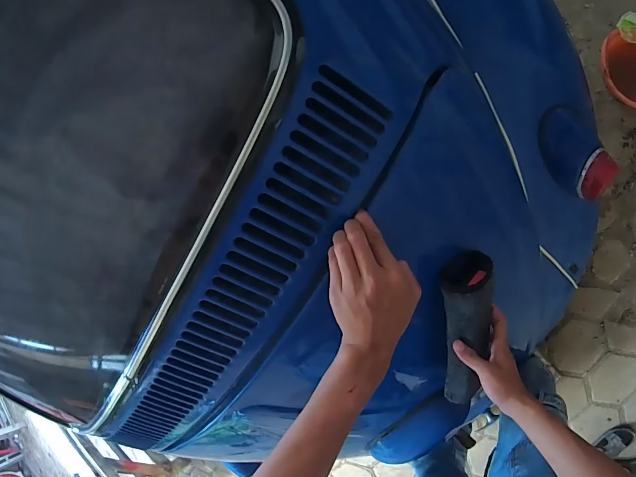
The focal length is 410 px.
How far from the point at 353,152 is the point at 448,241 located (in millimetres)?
184

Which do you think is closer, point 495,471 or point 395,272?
point 395,272

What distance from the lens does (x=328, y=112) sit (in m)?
0.369

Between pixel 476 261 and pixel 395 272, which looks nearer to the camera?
pixel 395 272

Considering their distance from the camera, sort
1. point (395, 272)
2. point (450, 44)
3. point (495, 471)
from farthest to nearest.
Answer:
point (495, 471), point (450, 44), point (395, 272)

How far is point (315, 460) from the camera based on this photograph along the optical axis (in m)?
0.337

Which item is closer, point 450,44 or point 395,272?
point 395,272

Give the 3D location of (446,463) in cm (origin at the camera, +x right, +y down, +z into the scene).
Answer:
(29.1, 52.3, 80.3)

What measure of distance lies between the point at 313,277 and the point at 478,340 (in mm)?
246

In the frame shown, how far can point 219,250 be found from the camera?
379 mm

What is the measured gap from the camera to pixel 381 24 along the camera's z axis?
1.284ft

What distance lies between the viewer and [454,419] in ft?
2.096

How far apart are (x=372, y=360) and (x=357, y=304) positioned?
0.061 m

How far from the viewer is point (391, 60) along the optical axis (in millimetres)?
399

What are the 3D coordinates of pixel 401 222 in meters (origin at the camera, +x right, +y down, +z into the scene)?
(0.092, -0.018, 0.444)

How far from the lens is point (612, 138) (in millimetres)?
976

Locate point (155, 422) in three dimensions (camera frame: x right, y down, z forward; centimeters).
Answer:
(-23.5, 26.0, 50.3)

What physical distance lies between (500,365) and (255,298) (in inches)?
12.68

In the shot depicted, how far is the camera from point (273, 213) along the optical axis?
38.0 centimetres

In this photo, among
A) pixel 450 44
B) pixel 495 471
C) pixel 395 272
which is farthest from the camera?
pixel 495 471

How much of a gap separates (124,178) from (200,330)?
0.182 metres

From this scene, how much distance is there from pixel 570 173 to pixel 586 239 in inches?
12.53

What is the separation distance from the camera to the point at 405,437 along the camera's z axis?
0.665 metres
